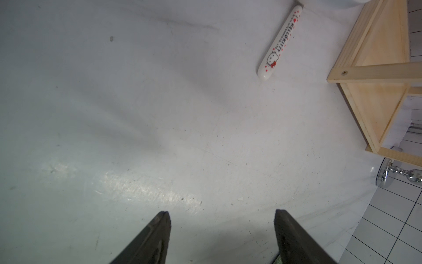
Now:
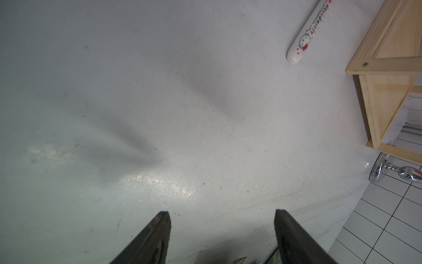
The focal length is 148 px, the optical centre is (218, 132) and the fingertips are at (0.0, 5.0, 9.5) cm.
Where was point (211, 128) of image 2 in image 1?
[184, 146]
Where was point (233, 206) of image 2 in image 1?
[217, 220]
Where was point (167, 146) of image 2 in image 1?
[140, 166]
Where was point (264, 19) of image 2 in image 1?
[228, 43]
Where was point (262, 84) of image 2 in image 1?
[234, 101]
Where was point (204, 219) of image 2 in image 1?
[186, 234]
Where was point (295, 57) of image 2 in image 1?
[265, 74]
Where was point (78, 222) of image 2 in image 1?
[56, 241]
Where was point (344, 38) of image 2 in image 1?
[320, 49]
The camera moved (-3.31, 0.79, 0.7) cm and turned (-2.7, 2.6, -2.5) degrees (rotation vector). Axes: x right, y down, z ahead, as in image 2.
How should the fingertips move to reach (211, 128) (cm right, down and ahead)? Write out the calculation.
In image 1: (184, 146)
Lens distortion: small
Corrected for the turn = (184, 146) rotated by (2.7, -2.6, 2.5) degrees = (177, 137)
Shift in x = 177 − 211 = -34 px
Pixels from centre = 177 − 218 = -41 px
Depth = (focal length × move right − pixels from centre × move ahead) / shift = (148 × (-3.31) − (-41) × 0.7) / (-34) = (-489.88 − (-28.7)) / (-34) = -461.18 / (-34) = 13.6 cm
Right of the camera = (x − centre x) × depth / focal length = (211 − 218) × 13.6 / 148 = -0.6 cm
Down from the camera = (y − centre y) × depth / focal length = (128 − 132) × 13.6 / 148 = -0.4 cm
Offset = (right, down, depth) − fingertips = (-0.6, -0.4, 13.6) − (0.0, 5.0, 9.5) = (-0.6, -5.4, 4.1) cm
If I closed now, would that point be between the fingertips? no
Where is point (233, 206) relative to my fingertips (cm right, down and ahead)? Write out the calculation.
In image 1: (217, 220)
Lens distortion: small
Corrected for the turn = (217, 220) rotated by (2.7, -2.6, 2.5) degrees = (207, 211)
Shift in x = 207 − 233 = -26 px
Pixels from centre = 207 − 218 = -11 px
Depth = (focal length × move right − pixels from centre × move ahead) / shift = (148 × (-3.31) − (-11) × 0.7) / (-26) = (-489.88 − (-7.7)) / (-26) = -482.18 / (-26) = 18.5 cm
Right of the camera ≈ 1.9 cm
Down from the camera ≈ 8.6 cm
Offset = (right, down, depth) − fingertips = (1.9, 8.6, 18.5) − (0.0, 5.0, 9.5) = (1.9, 3.6, 9.0) cm
If I closed now, would that point be between the fingertips? no
